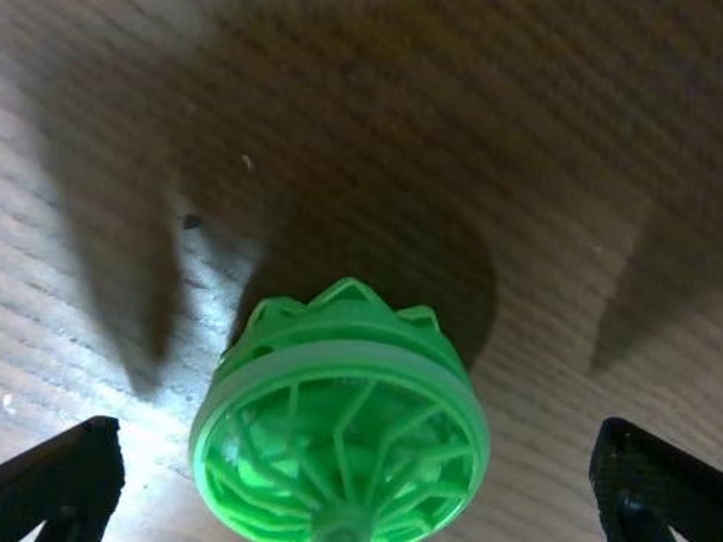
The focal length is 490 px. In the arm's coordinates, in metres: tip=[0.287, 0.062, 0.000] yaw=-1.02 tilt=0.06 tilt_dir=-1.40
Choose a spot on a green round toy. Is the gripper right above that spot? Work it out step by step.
Green round toy: at (341, 435)
Where the gripper would land: (345, 444)
Gap right in the image ≈ -0.002 m
Gap up in the image ≈ 0.016 m
Image right, in the arm's axes = (cos(yaw), sin(yaw)) = (cos(-1.02), sin(-1.02)) = (0.523, -0.852)
Image up, in the arm's axes = (-sin(yaw), cos(yaw)) = (0.852, 0.523)
Move = gap right * image right + gap up * image up = -0.002 * (0.523, -0.852) + 0.016 * (0.852, 0.523) = (0.013, 0.010) m
New position = tip + move = (0.287, 0.062) + (0.013, 0.010) = (0.300, 0.072) m
Length of the move = sqrt(0.013^2 + 0.010^2) = 0.016 m
Lined up (within 0.02 m)? 0.016 < 0.02, so yes
